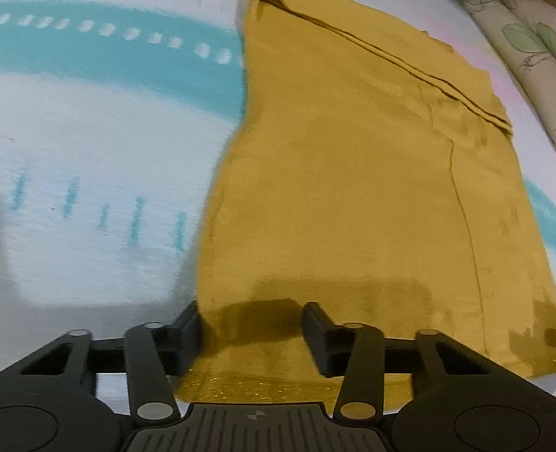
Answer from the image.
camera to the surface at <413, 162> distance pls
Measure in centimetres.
24.7 centimetres
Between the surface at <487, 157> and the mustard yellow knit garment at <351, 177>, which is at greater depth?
the surface at <487, 157>
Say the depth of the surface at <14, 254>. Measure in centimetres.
11.1 centimetres
